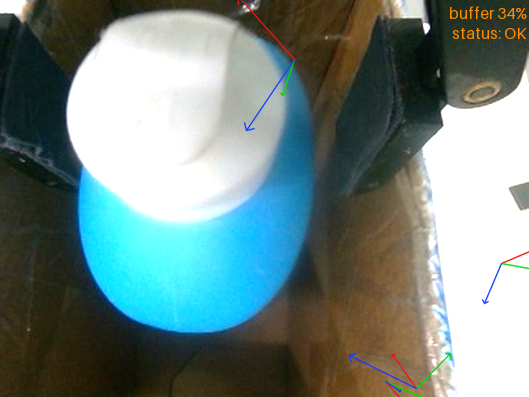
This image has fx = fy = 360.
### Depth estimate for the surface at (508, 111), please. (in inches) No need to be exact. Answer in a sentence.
From the look of it, the surface at (508, 111) is 12 in from the camera.

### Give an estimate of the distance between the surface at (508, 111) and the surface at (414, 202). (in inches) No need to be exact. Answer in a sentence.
The straight-line distance between the surface at (508, 111) and the surface at (414, 202) is 12 in.

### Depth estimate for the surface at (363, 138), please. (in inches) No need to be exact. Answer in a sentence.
Looking through the camera, the surface at (363, 138) is about 3 in away.

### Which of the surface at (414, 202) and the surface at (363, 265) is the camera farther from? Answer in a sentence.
Of the surface at (414, 202) and the surface at (363, 265), the more distant from the viewpoint is the surface at (363, 265).

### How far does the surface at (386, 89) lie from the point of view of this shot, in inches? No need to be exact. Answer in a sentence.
Measured from the camera, the surface at (386, 89) is 3 in away.

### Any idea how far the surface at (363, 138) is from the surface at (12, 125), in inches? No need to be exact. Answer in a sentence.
The actual distance between the surface at (363, 138) and the surface at (12, 125) is close to 3 in.

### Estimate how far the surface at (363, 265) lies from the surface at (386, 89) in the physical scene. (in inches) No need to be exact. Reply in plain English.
Straight-line distance, the surface at (386, 89) to the surface at (363, 265): 2 in.

